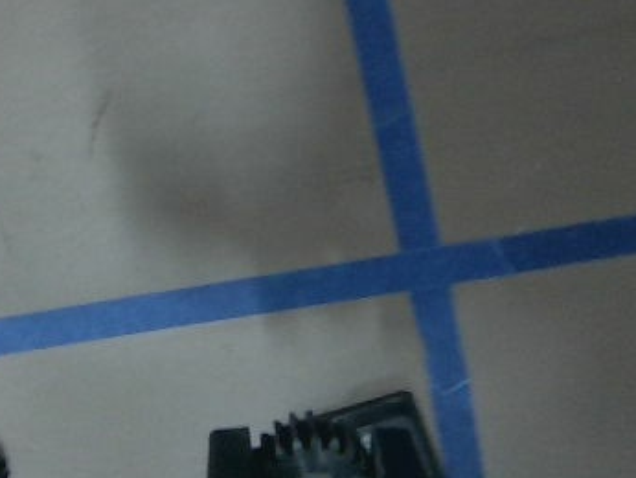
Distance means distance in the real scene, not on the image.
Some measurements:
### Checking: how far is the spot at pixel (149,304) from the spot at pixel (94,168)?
roughly 0.037m

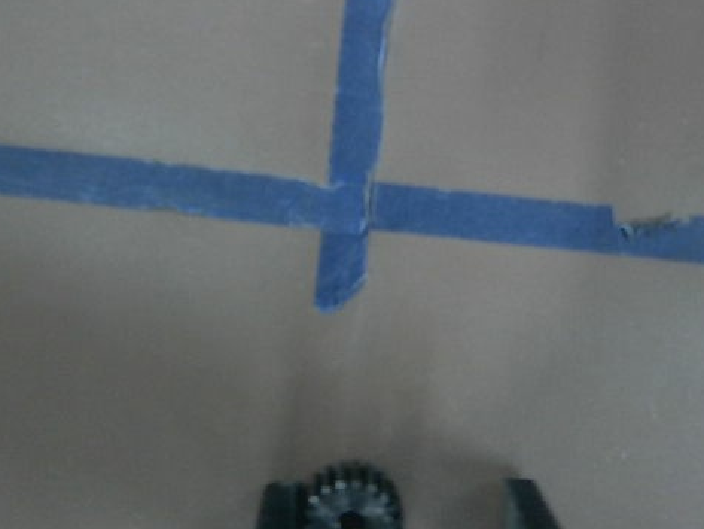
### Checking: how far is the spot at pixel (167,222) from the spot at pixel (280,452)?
roughly 0.055m

